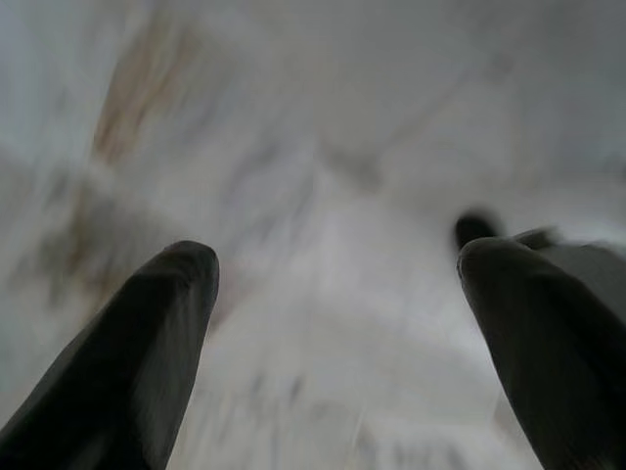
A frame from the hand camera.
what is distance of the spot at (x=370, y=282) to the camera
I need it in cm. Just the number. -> 62.9
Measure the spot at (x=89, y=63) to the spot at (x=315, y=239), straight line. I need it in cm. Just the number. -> 57.9
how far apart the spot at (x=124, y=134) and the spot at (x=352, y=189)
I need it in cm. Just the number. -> 46.1
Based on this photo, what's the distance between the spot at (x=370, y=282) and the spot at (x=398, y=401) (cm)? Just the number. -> 21.4
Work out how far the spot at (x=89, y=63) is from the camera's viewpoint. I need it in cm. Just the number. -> 77.1
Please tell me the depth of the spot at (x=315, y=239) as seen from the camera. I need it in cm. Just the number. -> 63.1
